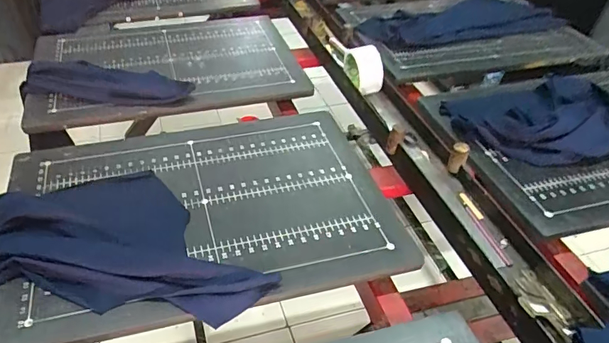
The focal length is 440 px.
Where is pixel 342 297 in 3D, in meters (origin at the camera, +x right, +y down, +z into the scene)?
(0.130, 0.443, 1.533)

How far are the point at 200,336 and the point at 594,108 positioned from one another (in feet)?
3.726

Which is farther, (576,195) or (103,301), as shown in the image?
(576,195)

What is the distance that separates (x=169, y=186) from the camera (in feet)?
2.413

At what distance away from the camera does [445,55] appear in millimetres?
1149

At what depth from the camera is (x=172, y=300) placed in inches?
21.73

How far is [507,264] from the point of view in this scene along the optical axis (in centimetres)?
65.3

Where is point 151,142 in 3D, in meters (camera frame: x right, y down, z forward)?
(-0.295, -0.054, 0.819)

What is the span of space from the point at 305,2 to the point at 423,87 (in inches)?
20.10

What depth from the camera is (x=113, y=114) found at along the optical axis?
88.1cm

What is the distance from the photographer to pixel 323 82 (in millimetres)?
2705

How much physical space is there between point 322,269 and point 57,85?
2.388 feet

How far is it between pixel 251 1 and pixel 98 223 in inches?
34.94

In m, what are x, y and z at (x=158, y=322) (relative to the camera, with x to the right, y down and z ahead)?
(-0.188, 0.193, 0.538)

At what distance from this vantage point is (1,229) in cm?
61.3

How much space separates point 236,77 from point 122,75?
269 millimetres

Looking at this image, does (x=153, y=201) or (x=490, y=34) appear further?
(x=490, y=34)

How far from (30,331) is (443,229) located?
612 millimetres

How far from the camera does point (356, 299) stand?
1540 millimetres

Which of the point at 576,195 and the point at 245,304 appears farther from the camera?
the point at 576,195

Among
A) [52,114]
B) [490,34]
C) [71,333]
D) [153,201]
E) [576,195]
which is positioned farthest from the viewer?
[490,34]

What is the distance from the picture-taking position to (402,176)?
818 millimetres

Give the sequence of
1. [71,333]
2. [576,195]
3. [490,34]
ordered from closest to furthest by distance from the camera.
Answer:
1. [71,333]
2. [576,195]
3. [490,34]
